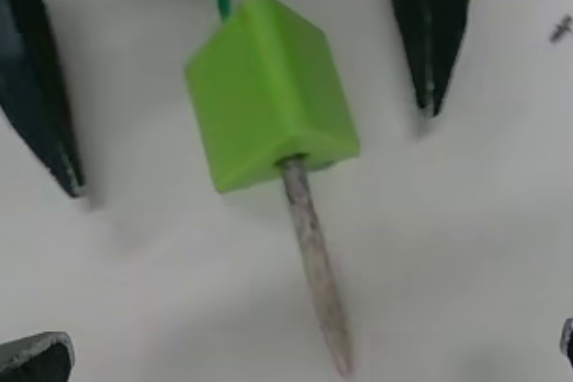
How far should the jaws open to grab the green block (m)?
0.030 m
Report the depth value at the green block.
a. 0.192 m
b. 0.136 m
b.
